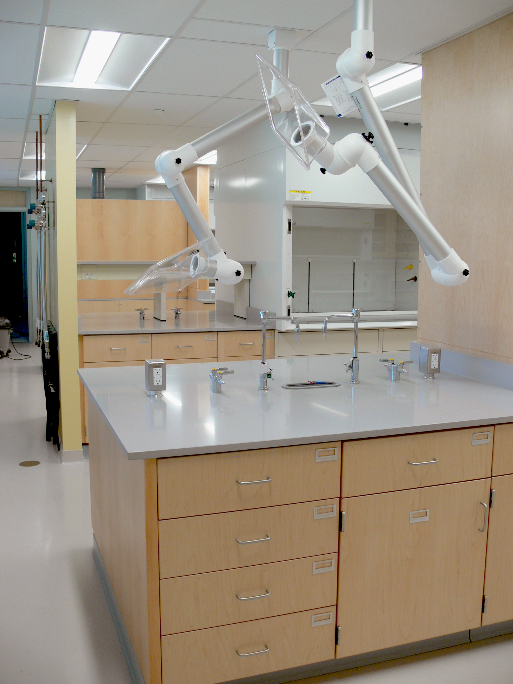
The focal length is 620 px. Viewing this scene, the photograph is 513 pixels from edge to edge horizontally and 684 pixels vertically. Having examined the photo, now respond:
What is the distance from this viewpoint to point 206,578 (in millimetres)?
1919

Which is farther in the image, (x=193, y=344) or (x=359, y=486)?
(x=193, y=344)

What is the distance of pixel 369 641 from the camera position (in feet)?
7.10

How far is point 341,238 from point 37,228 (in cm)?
261

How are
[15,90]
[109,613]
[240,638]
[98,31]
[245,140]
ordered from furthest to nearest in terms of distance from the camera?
1. [245,140]
2. [15,90]
3. [98,31]
4. [109,613]
5. [240,638]

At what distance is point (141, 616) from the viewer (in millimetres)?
1964

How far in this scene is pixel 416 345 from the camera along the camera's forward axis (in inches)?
132

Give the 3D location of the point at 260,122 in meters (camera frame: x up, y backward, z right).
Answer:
(0.85, -2.39, 0.01)

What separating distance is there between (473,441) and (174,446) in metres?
1.11

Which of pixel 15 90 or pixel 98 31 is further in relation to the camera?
pixel 15 90

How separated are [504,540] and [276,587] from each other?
93 cm

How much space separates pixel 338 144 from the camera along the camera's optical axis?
7.09ft

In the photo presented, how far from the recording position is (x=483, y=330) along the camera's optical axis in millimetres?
2961

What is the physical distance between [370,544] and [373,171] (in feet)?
4.30

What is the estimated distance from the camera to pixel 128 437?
1.95m

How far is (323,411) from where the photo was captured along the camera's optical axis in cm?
235

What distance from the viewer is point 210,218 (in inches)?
351

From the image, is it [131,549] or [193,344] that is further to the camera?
[193,344]

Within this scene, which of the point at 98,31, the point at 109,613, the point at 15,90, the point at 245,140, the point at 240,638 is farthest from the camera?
the point at 245,140

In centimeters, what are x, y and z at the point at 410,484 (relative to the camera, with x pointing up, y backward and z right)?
(-50, -217, 54)

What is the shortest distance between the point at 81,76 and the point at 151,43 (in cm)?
86

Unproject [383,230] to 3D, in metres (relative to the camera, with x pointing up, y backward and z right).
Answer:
(1.03, -5.71, 1.18)

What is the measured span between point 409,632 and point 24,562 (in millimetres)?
1846
